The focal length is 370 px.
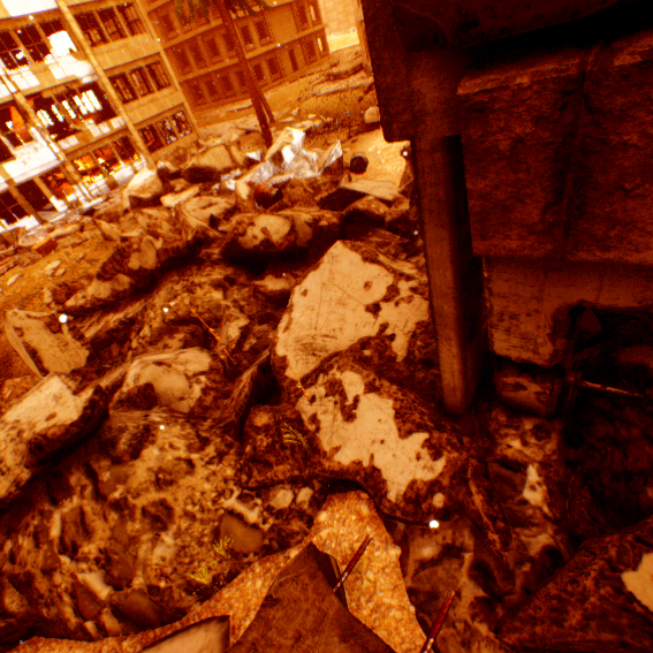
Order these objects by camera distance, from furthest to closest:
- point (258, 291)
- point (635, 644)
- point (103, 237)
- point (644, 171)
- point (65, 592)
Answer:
1. point (103, 237)
2. point (258, 291)
3. point (65, 592)
4. point (635, 644)
5. point (644, 171)

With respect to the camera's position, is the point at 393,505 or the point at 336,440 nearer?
the point at 393,505

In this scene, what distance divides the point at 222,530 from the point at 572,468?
2.61m

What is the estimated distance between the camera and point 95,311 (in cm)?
631

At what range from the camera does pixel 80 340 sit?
4.62m

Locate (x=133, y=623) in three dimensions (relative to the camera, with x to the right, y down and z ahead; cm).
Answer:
(-147, 227, 275)

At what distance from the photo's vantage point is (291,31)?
42.5 m

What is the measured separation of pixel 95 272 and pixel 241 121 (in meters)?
26.6

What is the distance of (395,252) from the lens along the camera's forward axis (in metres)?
5.05

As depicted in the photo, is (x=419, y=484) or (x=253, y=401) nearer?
(x=419, y=484)

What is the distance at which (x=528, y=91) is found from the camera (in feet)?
3.49

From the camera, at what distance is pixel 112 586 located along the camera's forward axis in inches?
109

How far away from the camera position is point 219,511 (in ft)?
9.62

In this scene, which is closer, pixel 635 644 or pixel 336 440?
pixel 635 644

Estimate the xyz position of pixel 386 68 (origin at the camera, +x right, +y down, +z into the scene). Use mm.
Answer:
(246, -1049, 1543)

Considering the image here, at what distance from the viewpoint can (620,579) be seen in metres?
1.62

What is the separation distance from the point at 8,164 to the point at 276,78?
30468 mm

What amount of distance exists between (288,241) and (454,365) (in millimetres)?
3770

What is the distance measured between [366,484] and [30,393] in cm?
289

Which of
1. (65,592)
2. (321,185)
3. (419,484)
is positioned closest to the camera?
(419,484)

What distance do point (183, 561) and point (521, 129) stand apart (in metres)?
3.40

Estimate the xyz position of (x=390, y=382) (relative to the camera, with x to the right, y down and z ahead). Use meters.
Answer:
(0.56, 0.50, 3.18)

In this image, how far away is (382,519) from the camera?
2.79 metres
